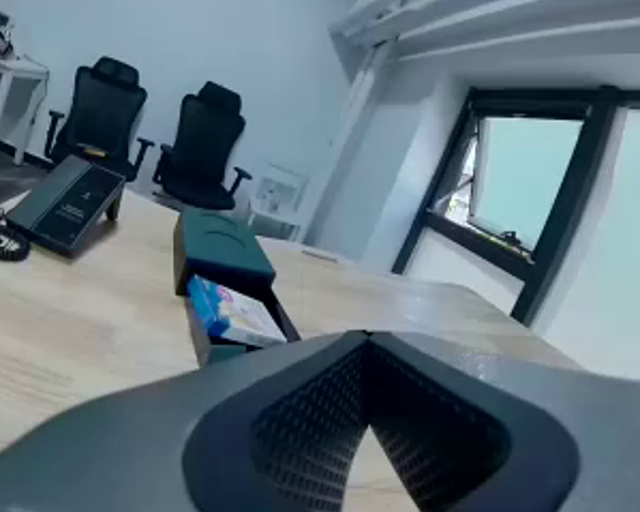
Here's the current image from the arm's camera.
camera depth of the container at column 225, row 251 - 56.1 centimetres
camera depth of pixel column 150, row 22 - 191.9 centimetres
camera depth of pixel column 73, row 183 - 50.1 centimetres
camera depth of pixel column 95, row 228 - 56.3 centimetres
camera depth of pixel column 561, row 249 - 112.5 centimetres
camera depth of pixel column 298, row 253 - 91.1 centimetres
